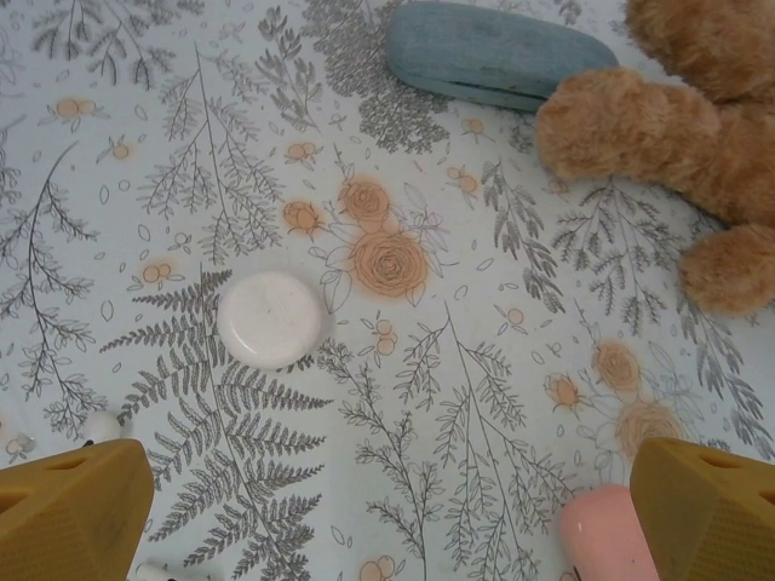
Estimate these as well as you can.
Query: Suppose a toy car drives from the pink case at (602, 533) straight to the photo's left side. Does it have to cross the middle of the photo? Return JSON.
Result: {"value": "yes"}
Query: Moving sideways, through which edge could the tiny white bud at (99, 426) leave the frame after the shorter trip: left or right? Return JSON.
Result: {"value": "left"}
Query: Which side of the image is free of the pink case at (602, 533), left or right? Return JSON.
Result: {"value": "left"}
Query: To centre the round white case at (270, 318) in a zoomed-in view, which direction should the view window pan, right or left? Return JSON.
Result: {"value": "left"}
